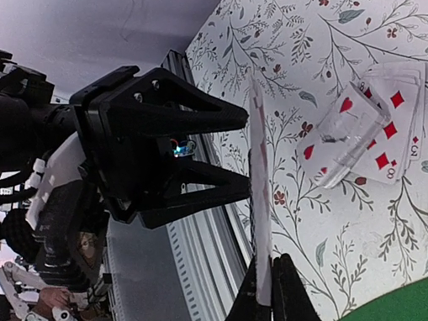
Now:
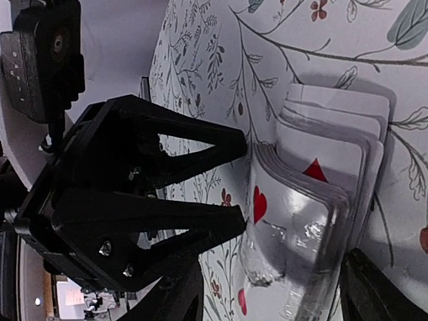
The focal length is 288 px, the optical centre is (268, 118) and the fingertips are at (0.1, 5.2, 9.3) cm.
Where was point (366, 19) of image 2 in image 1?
[416, 42]
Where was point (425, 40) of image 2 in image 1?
out of view
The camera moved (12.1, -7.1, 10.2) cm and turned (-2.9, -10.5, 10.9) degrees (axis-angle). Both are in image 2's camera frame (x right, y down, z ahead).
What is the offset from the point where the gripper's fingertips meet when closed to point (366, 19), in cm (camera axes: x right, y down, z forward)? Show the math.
Match in image 1: (416, 42)
Lens distortion: too large to triangulate
Depth ≈ 9.8 cm
Right of the camera ≈ 3.6 cm
Down from the camera ≈ -3.7 cm
Offset = (right, down, depth) − fingertips = (3.6, -3.7, 9.8) − (0.1, 5.2, 9.3) = (3.5, -8.9, 0.5) cm
Between the fingers? no
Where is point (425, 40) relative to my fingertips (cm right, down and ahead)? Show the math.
Match in image 1: out of view, so can't triangulate
Depth ≈ 7.8 cm
Right of the camera ≈ 4.9 cm
Down from the camera ≈ -2.4 cm
Offset = (right, down, depth) − fingertips = (4.9, -2.4, 7.8) − (0.1, 5.2, 9.3) = (4.8, -7.6, -1.5) cm
Between the fingers? no
